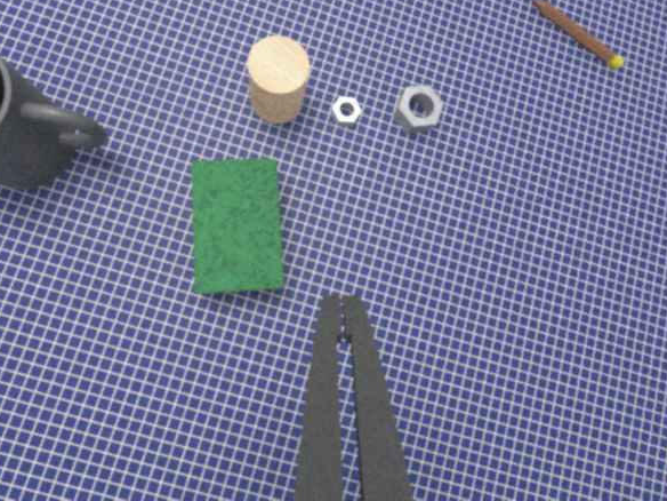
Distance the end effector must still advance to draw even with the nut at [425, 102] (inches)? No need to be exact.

9

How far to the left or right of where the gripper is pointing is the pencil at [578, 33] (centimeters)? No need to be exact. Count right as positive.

22

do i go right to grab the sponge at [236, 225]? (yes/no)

No

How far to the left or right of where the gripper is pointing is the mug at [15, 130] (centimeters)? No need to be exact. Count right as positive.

-18

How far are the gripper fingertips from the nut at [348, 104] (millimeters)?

217

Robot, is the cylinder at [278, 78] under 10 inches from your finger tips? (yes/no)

Yes

